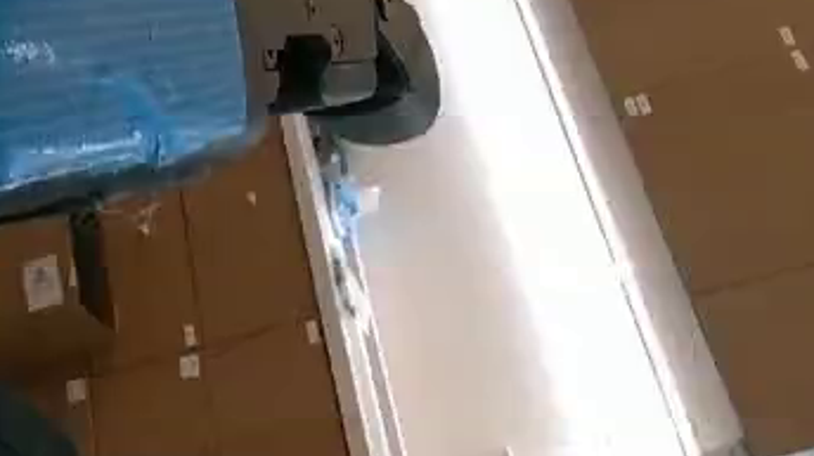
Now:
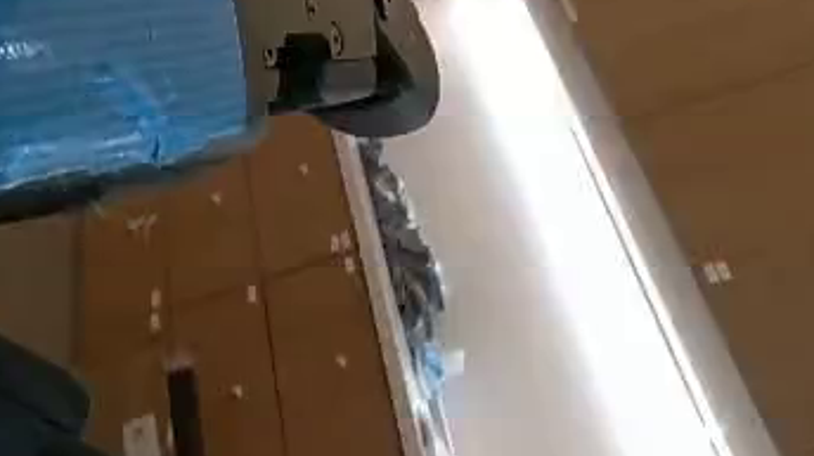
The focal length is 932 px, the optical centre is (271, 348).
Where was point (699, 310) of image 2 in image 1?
[617, 144]
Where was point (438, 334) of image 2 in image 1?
[354, 169]
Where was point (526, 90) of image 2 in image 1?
out of view
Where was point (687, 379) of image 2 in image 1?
[600, 216]
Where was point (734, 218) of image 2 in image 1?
[657, 48]
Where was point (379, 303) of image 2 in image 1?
[292, 136]
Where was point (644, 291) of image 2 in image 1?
[563, 125]
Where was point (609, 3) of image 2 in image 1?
out of view
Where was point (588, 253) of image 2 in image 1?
[507, 85]
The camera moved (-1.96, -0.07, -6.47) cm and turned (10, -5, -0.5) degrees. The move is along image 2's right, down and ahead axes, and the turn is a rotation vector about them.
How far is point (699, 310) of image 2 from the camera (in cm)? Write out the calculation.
Match in image 1: (617, 144)
Lens distortion: small
With the camera's turn undone = (617, 144) rotated by (-10, 5, 0.5) degrees = (705, 309)
Parallax in x = 705 - 699 = 6 px, too small to triangulate
Depth by eye ≈ 195.9 cm
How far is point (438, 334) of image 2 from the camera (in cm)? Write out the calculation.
Match in image 1: (354, 169)
Lens distortion: small
With the camera's turn undone = (354, 169) rotated by (-10, 5, 0.5) degrees = (436, 334)
Parallax in x = 436 - 438 = -2 px, too small to triangulate
Depth by eye ≈ 234.3 cm
